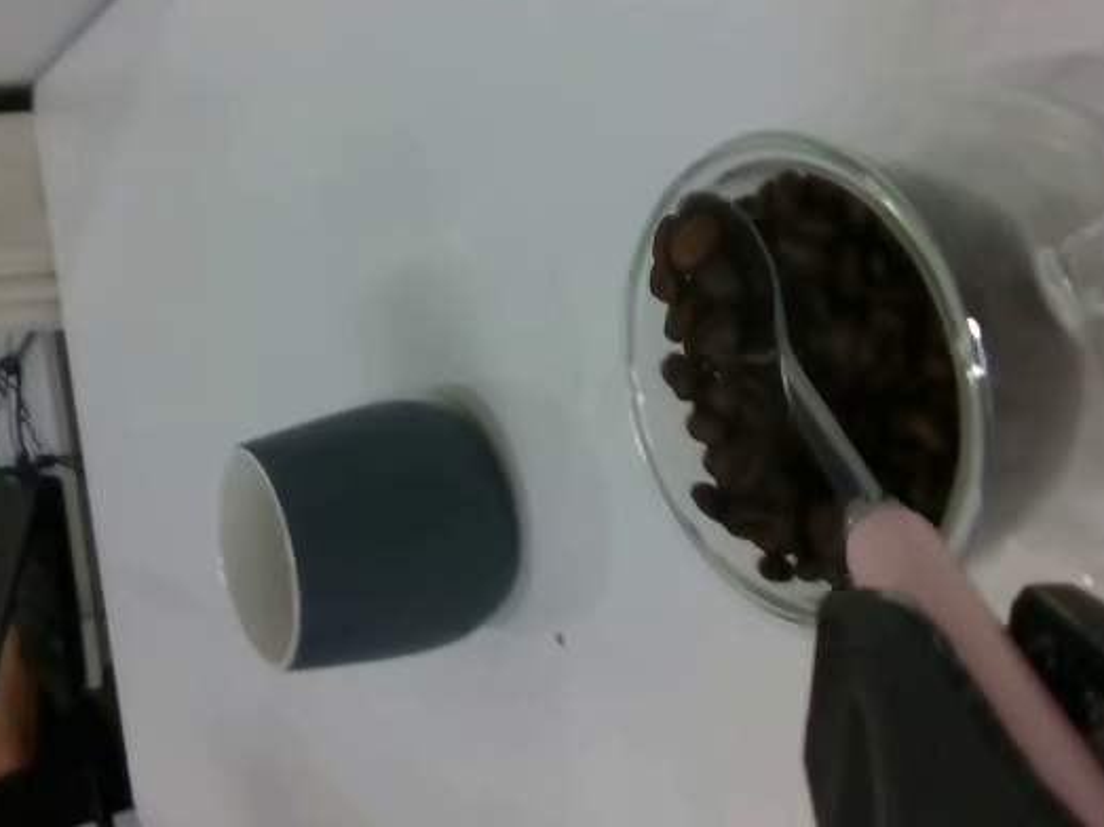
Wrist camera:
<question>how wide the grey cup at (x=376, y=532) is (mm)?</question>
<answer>112mm</answer>
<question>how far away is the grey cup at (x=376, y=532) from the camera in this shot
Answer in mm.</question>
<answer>428mm</answer>
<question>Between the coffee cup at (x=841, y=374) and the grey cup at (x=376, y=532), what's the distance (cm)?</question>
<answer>22.8cm</answer>
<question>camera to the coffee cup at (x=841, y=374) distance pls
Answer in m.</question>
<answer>0.229m</answer>
